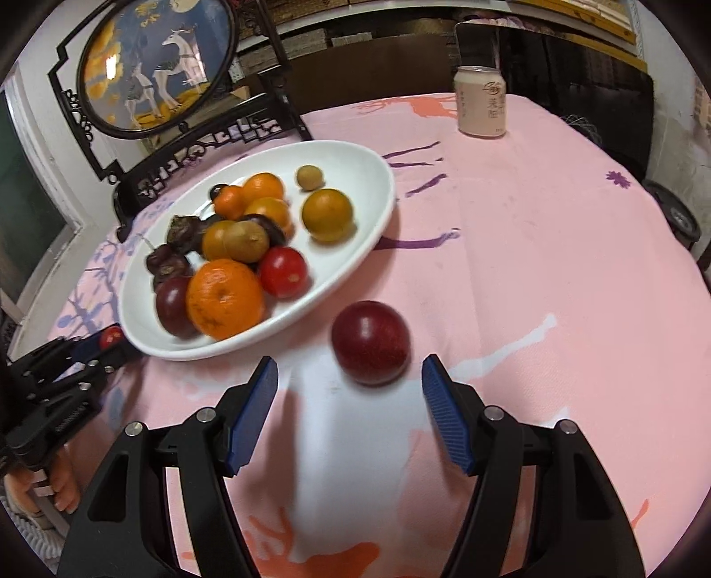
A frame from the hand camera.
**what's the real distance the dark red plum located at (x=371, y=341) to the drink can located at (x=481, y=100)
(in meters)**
Roughly 0.299 meters in a straight line.

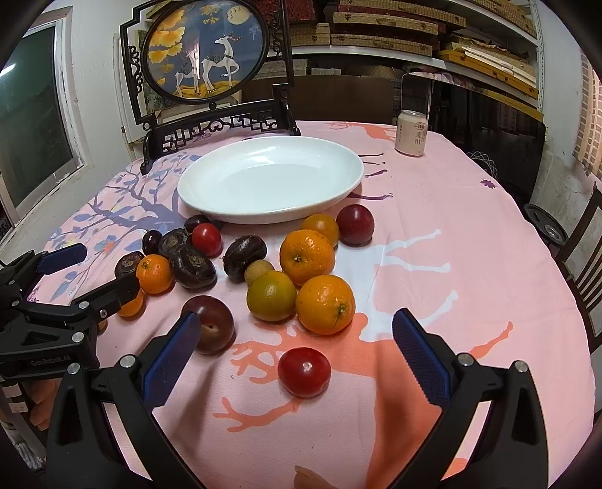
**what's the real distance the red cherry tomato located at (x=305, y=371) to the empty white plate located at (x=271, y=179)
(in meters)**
Roughly 0.270 meters in a straight line.

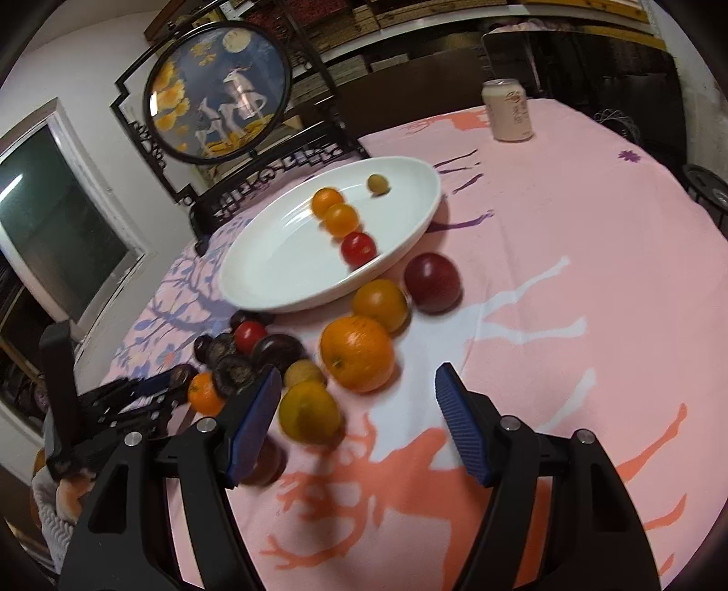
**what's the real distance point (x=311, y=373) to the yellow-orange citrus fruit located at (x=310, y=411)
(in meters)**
Roughly 0.034 meters in a straight line.

